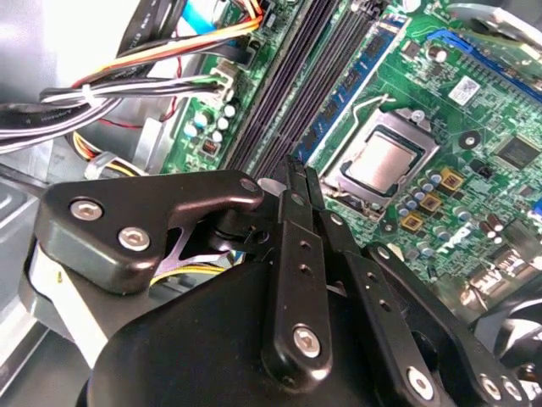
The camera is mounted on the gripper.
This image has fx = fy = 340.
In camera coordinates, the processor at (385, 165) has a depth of 20 cm.
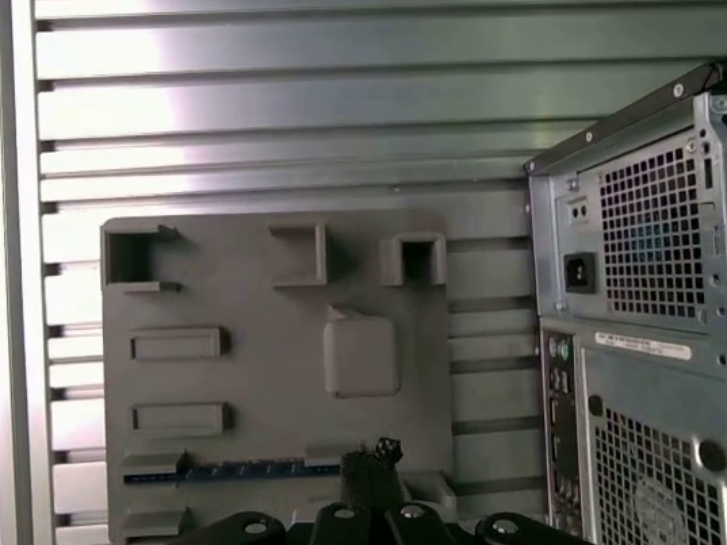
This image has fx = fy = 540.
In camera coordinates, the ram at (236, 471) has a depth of 32 cm.
